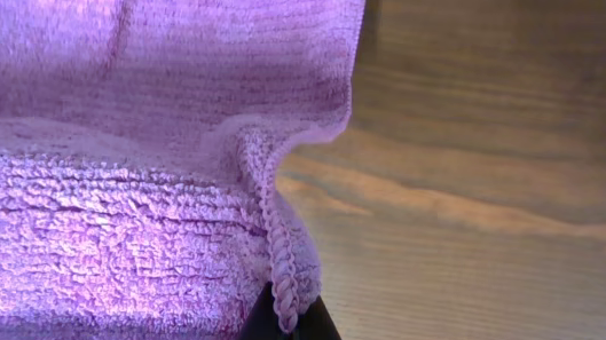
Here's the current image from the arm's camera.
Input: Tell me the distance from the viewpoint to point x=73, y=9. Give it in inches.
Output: About 8.4in
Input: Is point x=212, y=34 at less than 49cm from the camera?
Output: Yep
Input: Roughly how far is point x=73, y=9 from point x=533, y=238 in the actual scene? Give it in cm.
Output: About 30.4cm
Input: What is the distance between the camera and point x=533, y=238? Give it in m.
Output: About 0.224m
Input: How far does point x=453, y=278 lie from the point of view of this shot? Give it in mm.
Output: About 226mm
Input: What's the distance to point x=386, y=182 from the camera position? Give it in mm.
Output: About 225mm
